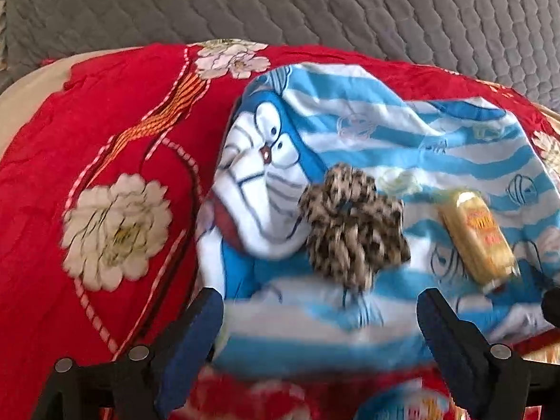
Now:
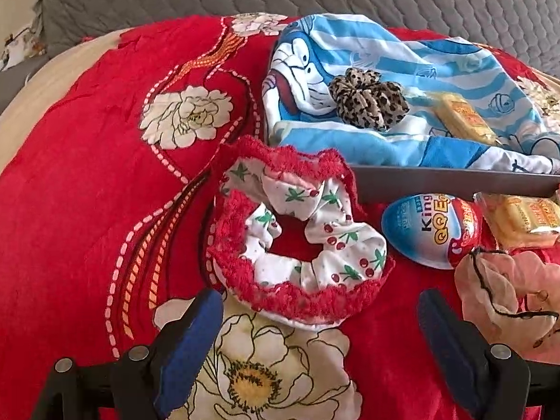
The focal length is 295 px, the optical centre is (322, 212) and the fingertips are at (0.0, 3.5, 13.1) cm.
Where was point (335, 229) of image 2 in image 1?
out of view
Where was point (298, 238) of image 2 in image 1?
out of view
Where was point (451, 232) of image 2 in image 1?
out of view
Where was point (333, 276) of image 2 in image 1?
out of view
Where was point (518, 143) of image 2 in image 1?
[538, 260]
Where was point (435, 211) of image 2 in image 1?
out of view
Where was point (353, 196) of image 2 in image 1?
[315, 413]
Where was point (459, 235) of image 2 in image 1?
out of view
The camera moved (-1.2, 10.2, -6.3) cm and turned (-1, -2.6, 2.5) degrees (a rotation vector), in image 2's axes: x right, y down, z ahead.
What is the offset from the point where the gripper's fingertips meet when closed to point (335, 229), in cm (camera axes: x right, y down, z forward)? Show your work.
Match in image 1: out of view, so can't triangulate
Depth by eye ~ 16.8 cm
Right of the camera = (x - centre x) * depth / focal length = (335 - 322) * 16.8 / 295 = 0.7 cm
Down from the camera = (y - centre y) * depth / focal length = (229 - 212) * 16.8 / 295 = 1.0 cm
Offset = (right, down, depth) - fingertips = (0.7, 1.0, 16.8) - (0.0, 3.5, 13.1) = (0.7, -2.5, 3.7) cm
Is that point where the fingertips would close? no
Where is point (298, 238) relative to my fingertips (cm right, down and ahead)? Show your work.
Match in image 1: out of view, so can't triangulate
Depth by eye ~ 18.2 cm
Right of the camera = (x - centre x) * depth / focal length = (298 - 322) * 18.2 / 295 = -1.5 cm
Down from the camera = (y - centre y) * depth / focal length = (238 - 212) * 18.2 / 295 = 1.6 cm
Offset = (right, down, depth) - fingertips = (-1.5, 1.6, 18.2) - (0.0, 3.5, 13.1) = (-1.5, -1.9, 5.1) cm
Is that point where the fingertips would close? no
